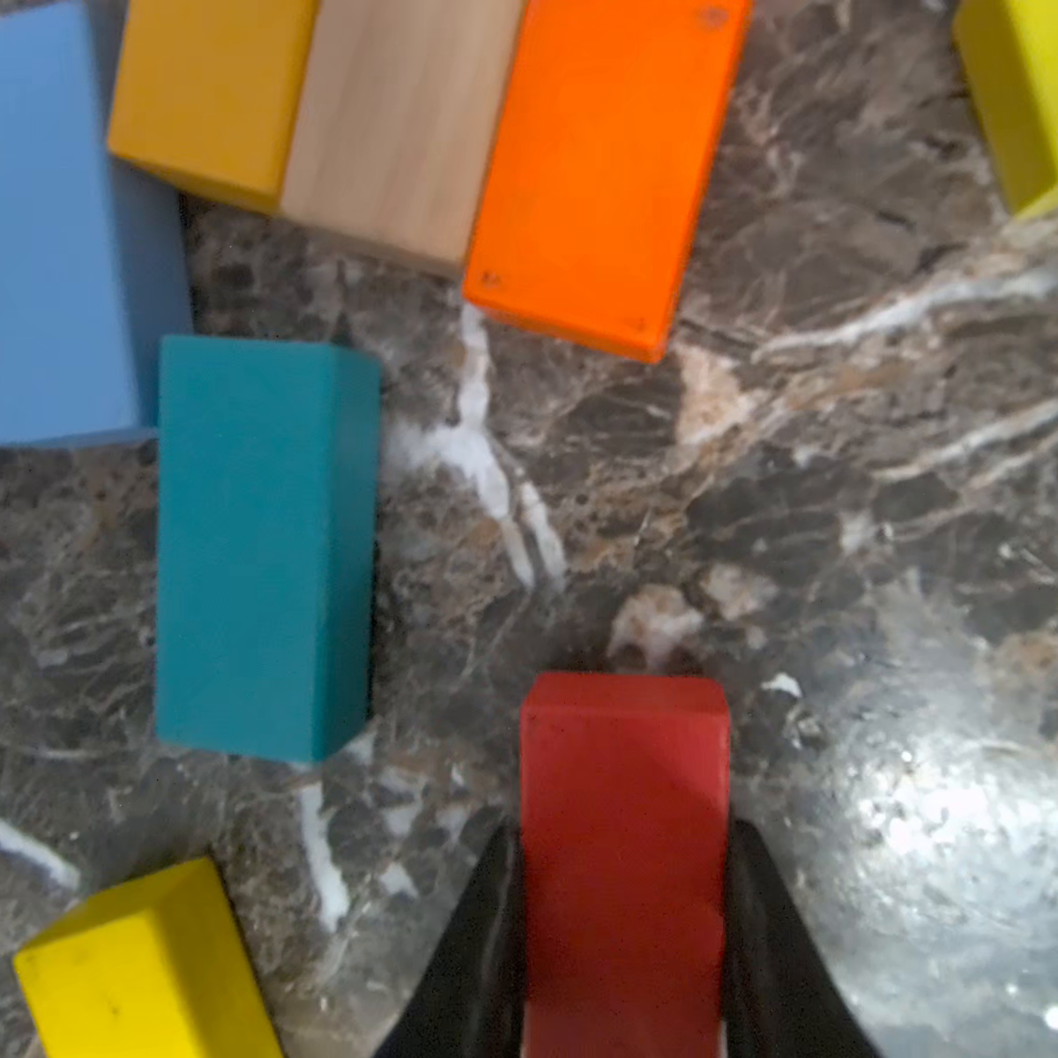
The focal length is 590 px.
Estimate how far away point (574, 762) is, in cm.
8.3
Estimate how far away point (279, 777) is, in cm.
10.8
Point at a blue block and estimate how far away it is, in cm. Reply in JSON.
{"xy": [69, 229], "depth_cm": 9.1}
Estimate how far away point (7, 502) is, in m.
0.113
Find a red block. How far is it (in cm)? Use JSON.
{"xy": [621, 740], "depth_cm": 8.2}
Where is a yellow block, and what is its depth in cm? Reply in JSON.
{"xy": [133, 975], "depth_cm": 9.7}
